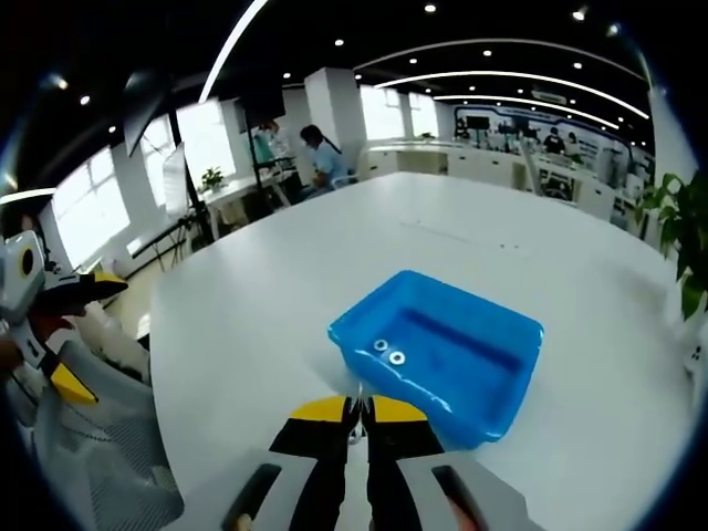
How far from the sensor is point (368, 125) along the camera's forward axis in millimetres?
4375

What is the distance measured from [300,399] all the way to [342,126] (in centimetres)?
401.0

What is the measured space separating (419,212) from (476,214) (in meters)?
0.15

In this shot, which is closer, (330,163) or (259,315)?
(259,315)

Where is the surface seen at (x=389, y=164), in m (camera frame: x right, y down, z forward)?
(0.447, -1.578, 2.871)

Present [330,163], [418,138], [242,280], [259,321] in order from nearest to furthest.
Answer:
[259,321] → [242,280] → [330,163] → [418,138]

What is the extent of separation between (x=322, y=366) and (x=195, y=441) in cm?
17.2

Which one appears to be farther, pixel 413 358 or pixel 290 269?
pixel 290 269

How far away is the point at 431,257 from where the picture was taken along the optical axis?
38.2 cm

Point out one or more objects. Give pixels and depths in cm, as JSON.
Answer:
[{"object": "blue container", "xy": [443, 347], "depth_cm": 22.8}]

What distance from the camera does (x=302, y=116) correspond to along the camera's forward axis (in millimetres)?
3708

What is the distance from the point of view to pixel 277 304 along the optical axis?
0.33 metres

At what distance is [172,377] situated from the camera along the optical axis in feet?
0.74

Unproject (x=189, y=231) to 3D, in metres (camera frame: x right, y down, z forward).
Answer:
(-1.509, -0.444, 1.691)

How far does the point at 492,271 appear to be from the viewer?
0.33 meters

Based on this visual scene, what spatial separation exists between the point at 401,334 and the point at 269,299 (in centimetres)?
21.0

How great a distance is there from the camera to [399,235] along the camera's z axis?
468mm

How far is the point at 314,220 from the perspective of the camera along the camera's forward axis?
0.61 metres
